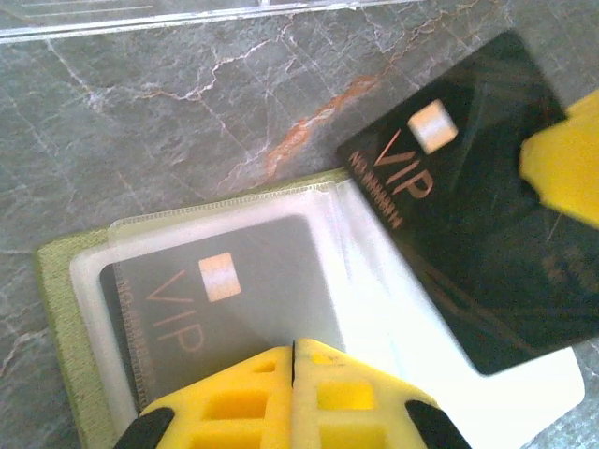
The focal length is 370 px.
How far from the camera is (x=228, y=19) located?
11.4 centimetres

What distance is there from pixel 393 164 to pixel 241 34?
62mm

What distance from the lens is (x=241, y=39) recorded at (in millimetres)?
114

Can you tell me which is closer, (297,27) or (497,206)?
(497,206)

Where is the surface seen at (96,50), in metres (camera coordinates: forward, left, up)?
(0.099, 0.054, 0.047)

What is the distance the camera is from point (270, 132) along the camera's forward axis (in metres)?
0.11

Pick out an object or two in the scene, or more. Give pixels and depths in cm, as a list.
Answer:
- pocketed credit card [225,299]: 9.5 cm

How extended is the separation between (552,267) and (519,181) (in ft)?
0.08

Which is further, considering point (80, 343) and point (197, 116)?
point (197, 116)

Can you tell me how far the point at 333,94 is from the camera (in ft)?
0.41

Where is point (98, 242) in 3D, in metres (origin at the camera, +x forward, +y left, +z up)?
(0.091, 0.049, -0.004)

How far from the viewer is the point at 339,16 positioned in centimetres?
12.9

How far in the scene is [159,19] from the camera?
4.16 inches

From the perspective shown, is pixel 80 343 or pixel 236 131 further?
pixel 236 131

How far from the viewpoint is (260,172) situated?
0.362 ft

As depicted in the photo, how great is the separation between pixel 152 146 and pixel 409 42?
0.10 meters

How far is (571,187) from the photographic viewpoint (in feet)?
0.28

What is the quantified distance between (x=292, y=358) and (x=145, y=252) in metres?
0.04
